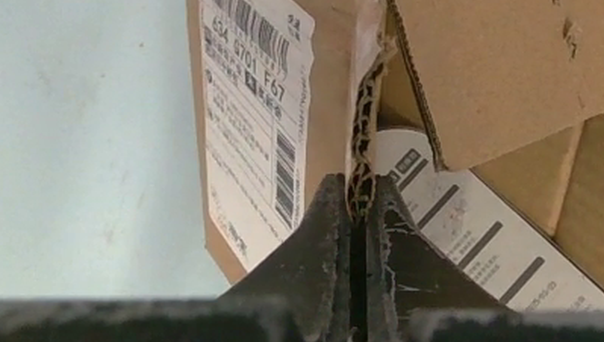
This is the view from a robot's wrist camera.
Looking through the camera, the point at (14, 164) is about 48 cm away.
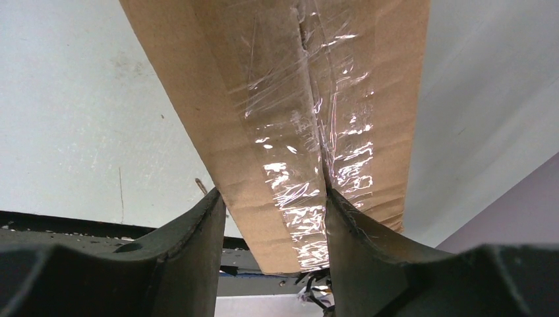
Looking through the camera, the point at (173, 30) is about 9 cm away.
